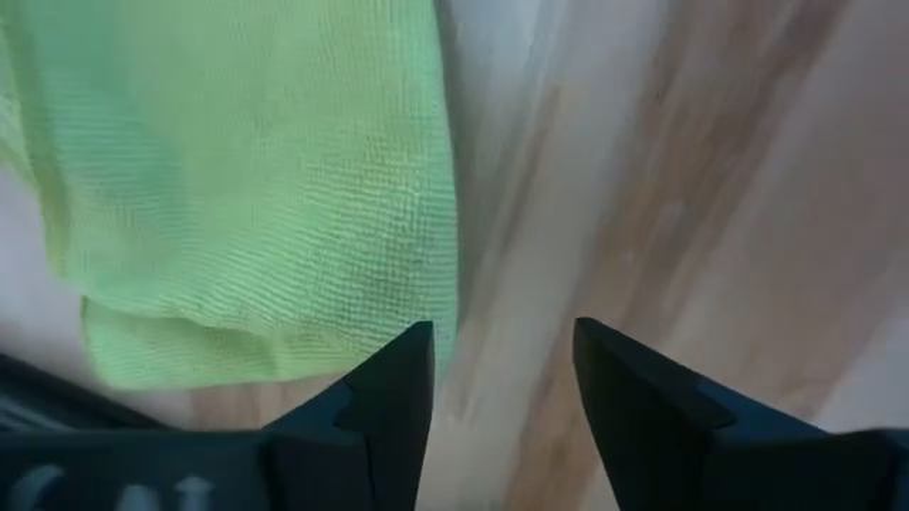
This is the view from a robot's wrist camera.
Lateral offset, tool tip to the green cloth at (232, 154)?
7.9 cm left.
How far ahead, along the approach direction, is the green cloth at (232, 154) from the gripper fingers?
4.4 cm.
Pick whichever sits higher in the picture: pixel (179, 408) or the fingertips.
The fingertips.
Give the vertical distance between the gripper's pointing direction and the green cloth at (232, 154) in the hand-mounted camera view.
3.8 cm up.
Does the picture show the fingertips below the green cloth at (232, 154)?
Yes.
